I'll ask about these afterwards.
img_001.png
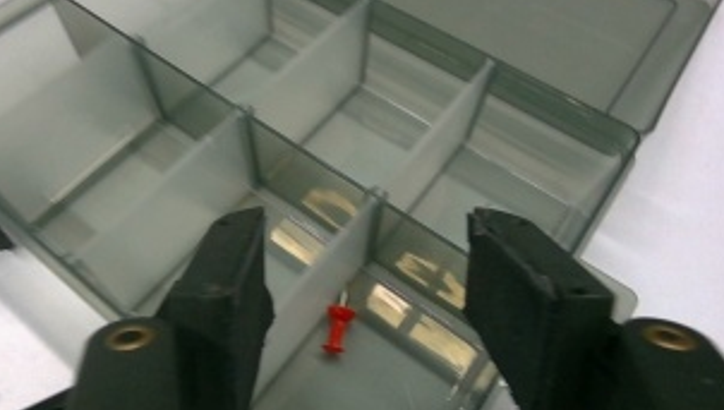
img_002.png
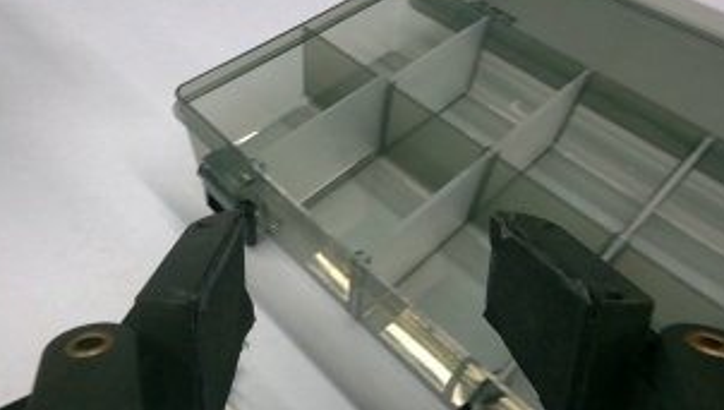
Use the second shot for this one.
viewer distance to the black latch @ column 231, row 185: 6.8 in.
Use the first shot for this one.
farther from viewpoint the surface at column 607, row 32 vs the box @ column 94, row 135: The surface at column 607, row 32.
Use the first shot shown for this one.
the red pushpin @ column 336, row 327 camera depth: 6.1 in.
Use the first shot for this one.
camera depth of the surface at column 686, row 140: 8.2 in.
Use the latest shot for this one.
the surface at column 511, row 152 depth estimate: 7.8 in.
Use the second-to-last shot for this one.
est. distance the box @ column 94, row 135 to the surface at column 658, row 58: 8.8 in.
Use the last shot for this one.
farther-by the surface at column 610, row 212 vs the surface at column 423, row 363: 2.4 in.
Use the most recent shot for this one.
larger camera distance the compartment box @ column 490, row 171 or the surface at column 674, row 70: The surface at column 674, row 70.
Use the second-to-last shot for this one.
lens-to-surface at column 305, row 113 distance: 7.3 in.
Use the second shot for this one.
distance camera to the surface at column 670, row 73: 10.8 in.
